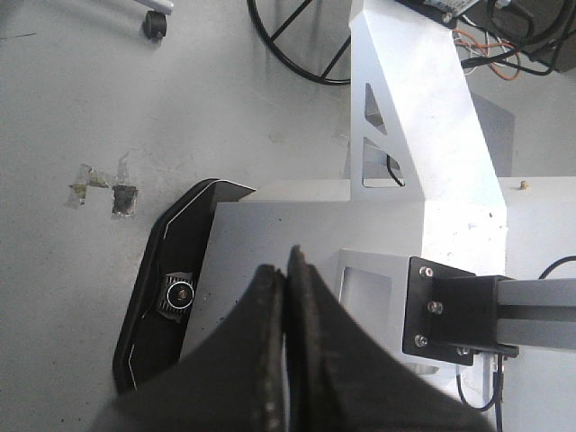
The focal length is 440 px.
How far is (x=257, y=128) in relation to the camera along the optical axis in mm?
1167

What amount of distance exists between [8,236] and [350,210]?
2.274ft

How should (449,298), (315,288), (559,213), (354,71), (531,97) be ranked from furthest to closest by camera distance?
(531,97), (559,213), (354,71), (449,298), (315,288)

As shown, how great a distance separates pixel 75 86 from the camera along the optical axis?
976mm

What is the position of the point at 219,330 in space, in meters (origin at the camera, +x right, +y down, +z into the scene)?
(-0.014, 0.027, 0.087)

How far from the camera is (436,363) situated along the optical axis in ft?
1.098

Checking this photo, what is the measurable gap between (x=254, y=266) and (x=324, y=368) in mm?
645

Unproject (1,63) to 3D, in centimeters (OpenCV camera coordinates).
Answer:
(-59.4, -27.4, 91.9)

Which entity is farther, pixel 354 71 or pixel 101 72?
pixel 101 72

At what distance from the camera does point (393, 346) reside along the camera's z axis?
1.082ft

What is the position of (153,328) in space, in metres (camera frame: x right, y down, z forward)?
(-0.261, 0.255, 0.857)

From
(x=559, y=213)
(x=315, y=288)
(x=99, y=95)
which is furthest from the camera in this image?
(x=99, y=95)

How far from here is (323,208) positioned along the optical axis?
62.5cm

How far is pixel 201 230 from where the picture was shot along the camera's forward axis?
919 millimetres

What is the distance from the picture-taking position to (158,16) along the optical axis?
103.9 cm

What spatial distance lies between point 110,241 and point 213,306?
12.96 inches

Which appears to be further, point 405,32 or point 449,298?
point 405,32

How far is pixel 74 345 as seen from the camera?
0.883 meters

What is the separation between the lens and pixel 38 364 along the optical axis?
84.9 cm

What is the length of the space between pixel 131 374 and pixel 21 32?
29.34 inches

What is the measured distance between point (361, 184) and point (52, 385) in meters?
0.726

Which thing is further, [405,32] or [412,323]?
[405,32]

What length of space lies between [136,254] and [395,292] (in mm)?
751
